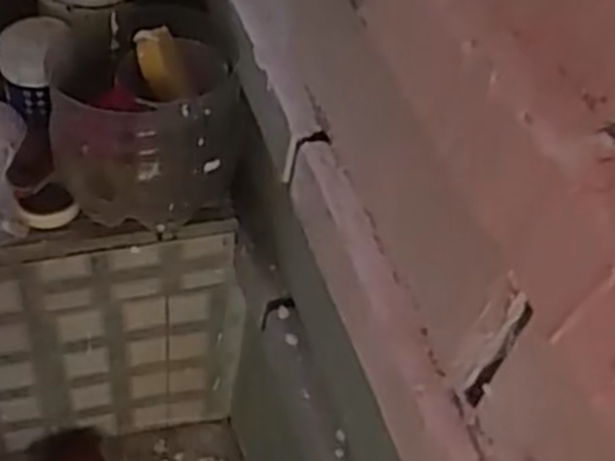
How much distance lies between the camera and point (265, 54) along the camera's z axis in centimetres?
99.6

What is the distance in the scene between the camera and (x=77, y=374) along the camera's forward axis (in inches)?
52.09

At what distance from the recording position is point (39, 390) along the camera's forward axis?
1.328 metres

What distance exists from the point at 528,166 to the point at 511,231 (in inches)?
2.36

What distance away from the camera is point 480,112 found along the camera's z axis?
564mm

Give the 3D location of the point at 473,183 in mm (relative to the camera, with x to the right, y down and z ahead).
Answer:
(103, -30, 609)

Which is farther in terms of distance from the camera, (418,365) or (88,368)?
(88,368)

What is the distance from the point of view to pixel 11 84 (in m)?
1.146

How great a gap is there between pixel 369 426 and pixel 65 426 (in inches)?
25.11

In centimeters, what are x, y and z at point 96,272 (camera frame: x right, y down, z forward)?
(-28.5, 5.8, 116.8)

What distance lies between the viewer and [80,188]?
1069 mm

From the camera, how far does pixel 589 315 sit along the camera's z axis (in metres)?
0.492

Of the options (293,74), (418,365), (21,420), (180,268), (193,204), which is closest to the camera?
(418,365)

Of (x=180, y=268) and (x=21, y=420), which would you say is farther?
(x=21, y=420)

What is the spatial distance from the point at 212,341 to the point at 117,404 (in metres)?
0.206

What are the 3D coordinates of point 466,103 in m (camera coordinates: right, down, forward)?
(0.092, -0.077, 0.568)

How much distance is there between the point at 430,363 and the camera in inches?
29.82

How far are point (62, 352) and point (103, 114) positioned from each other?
45.9 cm

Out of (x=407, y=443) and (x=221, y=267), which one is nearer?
(x=407, y=443)

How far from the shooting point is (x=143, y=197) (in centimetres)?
104.1

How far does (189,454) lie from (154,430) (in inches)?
2.95

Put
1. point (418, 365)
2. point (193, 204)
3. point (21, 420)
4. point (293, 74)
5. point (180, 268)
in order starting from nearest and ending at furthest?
point (418, 365) → point (293, 74) → point (193, 204) → point (180, 268) → point (21, 420)

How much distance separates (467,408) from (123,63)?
0.605 m
